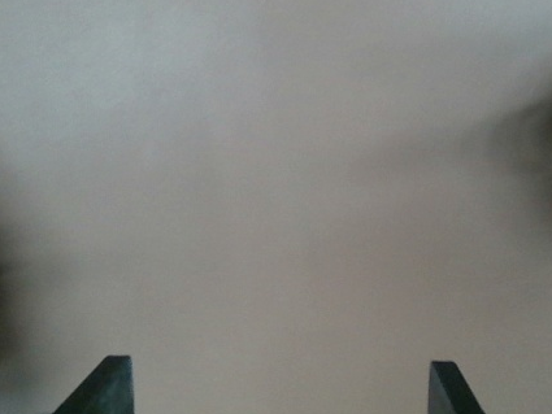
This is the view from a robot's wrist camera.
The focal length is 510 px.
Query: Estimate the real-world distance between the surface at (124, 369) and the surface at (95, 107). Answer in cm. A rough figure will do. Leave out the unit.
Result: 42
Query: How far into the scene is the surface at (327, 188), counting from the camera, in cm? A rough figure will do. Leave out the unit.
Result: 53
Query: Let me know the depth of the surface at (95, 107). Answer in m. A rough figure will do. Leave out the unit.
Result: 0.52
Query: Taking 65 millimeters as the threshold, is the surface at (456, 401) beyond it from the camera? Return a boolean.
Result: True
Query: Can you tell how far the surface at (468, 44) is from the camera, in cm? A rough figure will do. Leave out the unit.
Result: 48
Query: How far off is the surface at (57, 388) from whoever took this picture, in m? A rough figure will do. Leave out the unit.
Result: 0.61
